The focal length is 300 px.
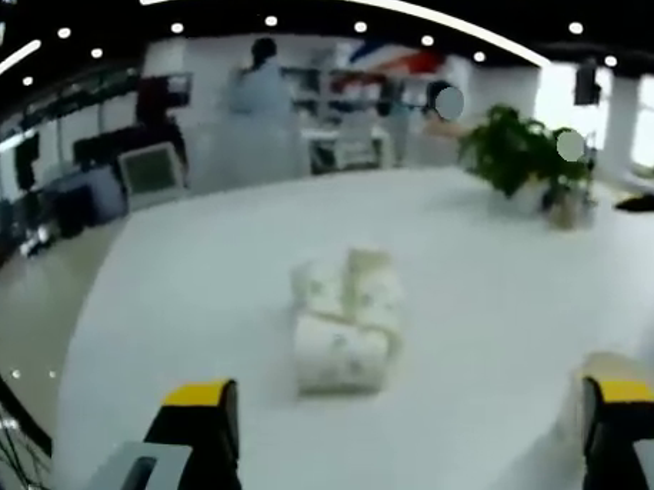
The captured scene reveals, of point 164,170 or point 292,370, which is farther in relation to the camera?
point 164,170

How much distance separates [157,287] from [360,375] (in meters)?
0.397

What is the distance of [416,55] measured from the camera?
4.982 meters

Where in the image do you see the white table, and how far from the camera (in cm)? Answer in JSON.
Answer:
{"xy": [487, 315], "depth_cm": 35.9}

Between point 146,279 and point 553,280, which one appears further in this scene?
point 146,279

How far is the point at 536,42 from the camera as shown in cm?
341.7

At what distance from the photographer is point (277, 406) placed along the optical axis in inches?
10.44

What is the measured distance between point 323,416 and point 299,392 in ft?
0.127

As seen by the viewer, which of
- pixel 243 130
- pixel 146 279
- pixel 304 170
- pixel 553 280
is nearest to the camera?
pixel 553 280

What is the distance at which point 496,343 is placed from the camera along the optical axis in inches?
12.12

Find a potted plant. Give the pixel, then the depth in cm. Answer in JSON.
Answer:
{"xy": [526, 175], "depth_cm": 65.0}

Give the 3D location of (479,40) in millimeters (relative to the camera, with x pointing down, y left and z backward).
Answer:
(-4591, -2999, -4968)

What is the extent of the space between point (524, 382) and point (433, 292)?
0.652 feet

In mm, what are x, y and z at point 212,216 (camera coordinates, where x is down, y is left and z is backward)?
(-77, 320, -794)

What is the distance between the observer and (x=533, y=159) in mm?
618

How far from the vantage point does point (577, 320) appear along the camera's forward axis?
31.4 centimetres

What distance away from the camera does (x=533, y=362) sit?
268 mm

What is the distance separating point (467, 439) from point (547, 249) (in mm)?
504

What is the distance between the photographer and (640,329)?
25.8 centimetres
